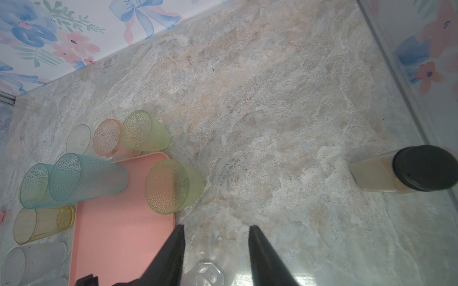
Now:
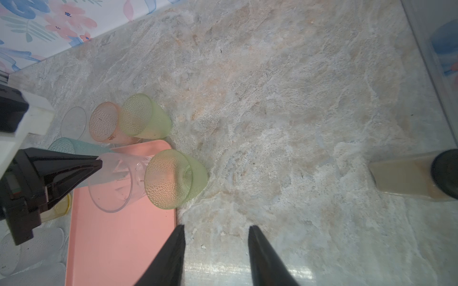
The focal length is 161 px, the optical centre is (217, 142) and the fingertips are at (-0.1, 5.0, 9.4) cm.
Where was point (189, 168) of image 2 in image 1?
[186, 177]
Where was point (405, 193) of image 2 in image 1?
[379, 188]
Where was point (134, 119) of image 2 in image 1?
[135, 133]
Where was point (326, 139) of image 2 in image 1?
[310, 144]
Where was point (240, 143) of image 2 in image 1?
[233, 151]
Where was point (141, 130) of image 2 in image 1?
[141, 144]
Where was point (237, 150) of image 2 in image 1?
[230, 158]
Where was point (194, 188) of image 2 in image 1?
[191, 195]
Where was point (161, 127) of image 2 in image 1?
[159, 140]
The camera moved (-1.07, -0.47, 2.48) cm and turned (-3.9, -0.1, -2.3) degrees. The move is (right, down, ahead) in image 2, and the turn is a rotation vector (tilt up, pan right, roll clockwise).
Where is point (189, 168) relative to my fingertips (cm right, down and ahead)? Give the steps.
Match in image 1: (186, 177)
Lens distortion: small
Without the rotation = (186, 177) rotated by (3.9, 0.1, 2.3) degrees = (186, 164)
Shift in y = 164 − 168 = -4 px, too small to triangulate
Depth ≈ 21.6 cm
Right of the camera ≈ -3.6 cm
Down from the camera ≈ 3.3 cm
From the fingertips = (right, down, depth) − fingertips = (-3.6, 3.3, 21.6) − (-0.1, 5.0, 9.4) = (-3.5, -1.7, 12.2) cm
If I closed now, would that point be between the fingertips? no
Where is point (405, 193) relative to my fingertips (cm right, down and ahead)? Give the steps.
Match in image 1: (379, 188)
Lens distortion: small
Without the rotation = (379, 188) rotated by (3.9, 0.1, 2.3) degrees = (375, 183)
Shift in x = 375 − 405 = -30 px
Pixels from centre = 375 − 217 = 158 px
Depth = (focal length × move right − pixels from centre × move ahead) ÷ shift = (161 × (-1.07) − 158 × 2.48) ÷ (-30) = (-172.27 − 391.84) ÷ (-30) = -564.11 ÷ (-30) = 18.8 cm
Right of the camera ≈ 22.1 cm
Down from the camera ≈ 5.5 cm
From the fingertips = (right, down, depth) − fingertips = (22.1, 5.5, 18.8) − (-0.1, 5.0, 9.4) = (22.2, 0.5, 9.4) cm
If I closed now, would that point be between the fingertips? no
